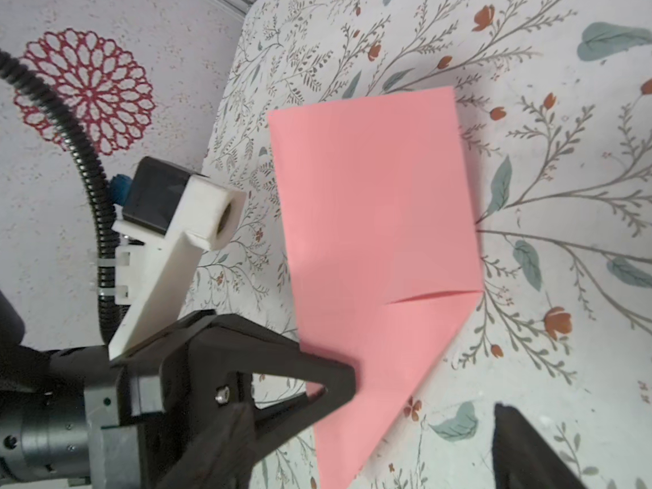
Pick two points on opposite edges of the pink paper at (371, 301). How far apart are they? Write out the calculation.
Physical size ≈ 9.5 cm
Edges: (296, 312), (481, 285)
Size in the image = √((481 − 296)² + (312 − 285)²) = 187 px
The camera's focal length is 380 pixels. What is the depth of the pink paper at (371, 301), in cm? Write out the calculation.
Depth = focal length × physical size ÷ size in the image = 380 × 9.5 ÷ 187 = 19.3 cm
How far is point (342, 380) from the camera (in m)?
0.19
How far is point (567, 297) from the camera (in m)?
0.16
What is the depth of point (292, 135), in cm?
19.5
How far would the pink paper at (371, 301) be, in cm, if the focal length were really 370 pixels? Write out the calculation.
Depth = focal length × physical size ÷ size in the image = 370 × 9.5 ÷ 187 = 18.8 cm
